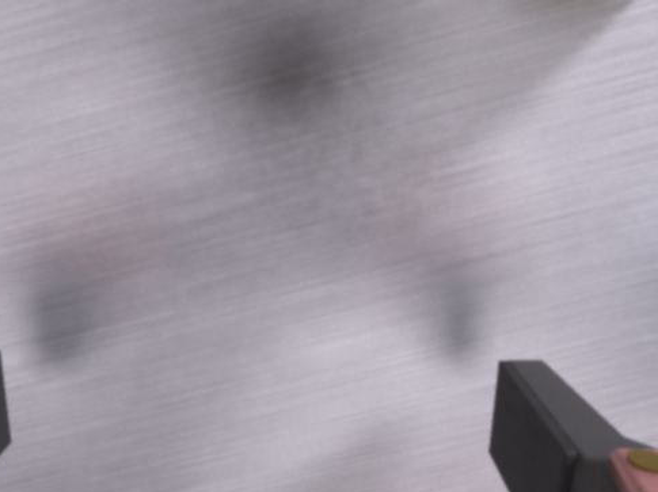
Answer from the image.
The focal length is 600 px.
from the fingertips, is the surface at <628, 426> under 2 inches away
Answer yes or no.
no

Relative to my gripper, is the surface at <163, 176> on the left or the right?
left

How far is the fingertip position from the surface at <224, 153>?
about 5 centimetres

